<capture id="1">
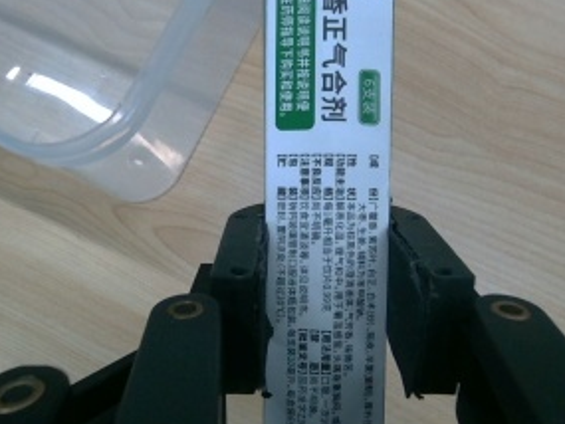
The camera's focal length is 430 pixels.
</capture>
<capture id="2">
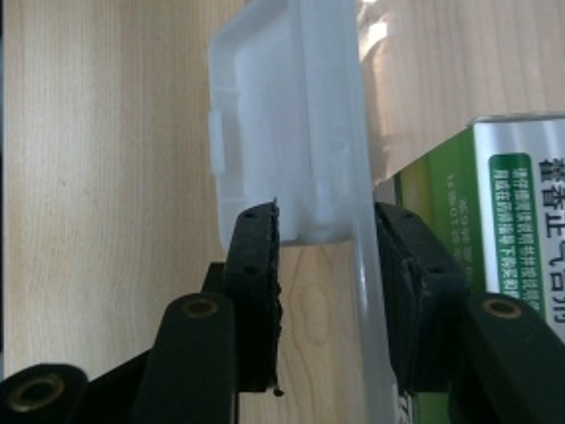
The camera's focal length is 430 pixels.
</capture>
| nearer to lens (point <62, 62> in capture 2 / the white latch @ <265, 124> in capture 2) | the white latch @ <265, 124> in capture 2 |
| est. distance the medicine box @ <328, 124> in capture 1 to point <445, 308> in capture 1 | 0.04 meters |
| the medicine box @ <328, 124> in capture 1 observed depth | 0.09 meters |
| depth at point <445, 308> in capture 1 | 0.07 meters |
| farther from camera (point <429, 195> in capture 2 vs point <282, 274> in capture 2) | point <282, 274> in capture 2 |
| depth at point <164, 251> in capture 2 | 0.18 meters |
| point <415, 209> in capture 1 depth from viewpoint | 0.26 meters |
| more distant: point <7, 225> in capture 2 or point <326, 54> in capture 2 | point <7, 225> in capture 2 |
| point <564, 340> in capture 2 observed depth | 0.08 meters |
